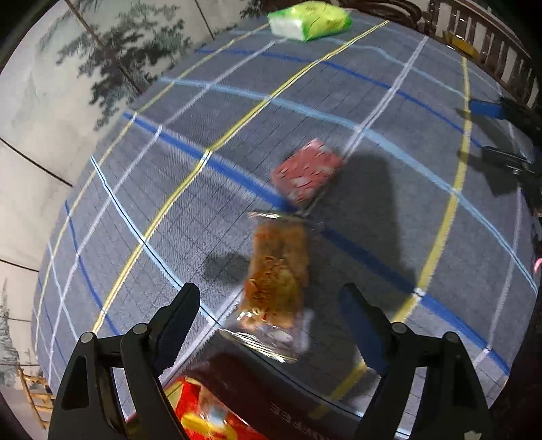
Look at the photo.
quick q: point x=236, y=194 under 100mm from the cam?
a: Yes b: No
b

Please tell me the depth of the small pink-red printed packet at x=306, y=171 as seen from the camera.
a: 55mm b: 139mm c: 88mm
b

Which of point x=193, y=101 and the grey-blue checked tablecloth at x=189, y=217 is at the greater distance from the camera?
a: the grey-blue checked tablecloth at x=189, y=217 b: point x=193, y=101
b

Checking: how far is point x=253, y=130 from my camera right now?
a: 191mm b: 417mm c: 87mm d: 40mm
a

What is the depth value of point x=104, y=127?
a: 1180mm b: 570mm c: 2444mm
b

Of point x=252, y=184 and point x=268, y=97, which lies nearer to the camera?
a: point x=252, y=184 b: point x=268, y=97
a

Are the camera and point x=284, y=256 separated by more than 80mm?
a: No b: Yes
b

